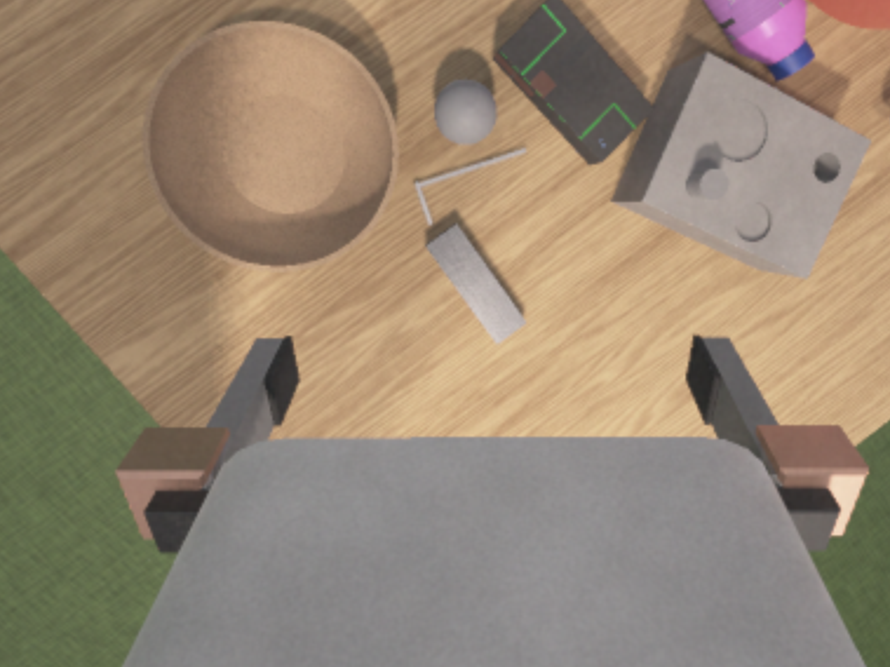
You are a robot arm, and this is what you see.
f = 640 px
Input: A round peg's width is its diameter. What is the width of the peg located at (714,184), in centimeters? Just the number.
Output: 2.0
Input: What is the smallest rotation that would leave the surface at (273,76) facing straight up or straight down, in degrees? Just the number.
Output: 39
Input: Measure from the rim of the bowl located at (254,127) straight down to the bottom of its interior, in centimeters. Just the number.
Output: 4.2
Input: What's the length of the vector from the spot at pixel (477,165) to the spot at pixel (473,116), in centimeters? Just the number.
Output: 4.9
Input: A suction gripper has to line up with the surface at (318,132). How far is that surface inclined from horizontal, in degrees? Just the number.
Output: 0
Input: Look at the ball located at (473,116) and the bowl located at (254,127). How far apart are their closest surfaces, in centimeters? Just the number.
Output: 3.2
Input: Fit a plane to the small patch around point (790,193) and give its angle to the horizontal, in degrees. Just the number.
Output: 0
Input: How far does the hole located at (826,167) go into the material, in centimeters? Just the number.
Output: 2.4
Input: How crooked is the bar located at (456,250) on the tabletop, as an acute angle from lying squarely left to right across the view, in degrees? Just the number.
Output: 54
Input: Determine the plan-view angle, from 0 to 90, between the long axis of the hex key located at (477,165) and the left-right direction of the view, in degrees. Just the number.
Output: 19
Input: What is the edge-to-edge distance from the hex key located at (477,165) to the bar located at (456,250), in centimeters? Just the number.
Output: 0.9
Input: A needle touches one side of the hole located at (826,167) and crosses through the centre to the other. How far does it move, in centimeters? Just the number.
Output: 2.1
